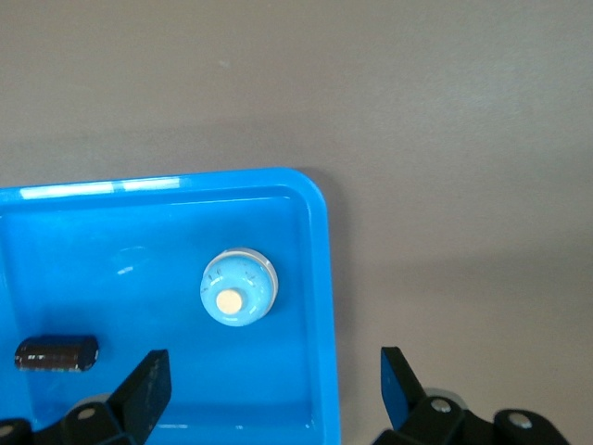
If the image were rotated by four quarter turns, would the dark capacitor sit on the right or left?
Left

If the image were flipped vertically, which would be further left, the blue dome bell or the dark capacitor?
The dark capacitor

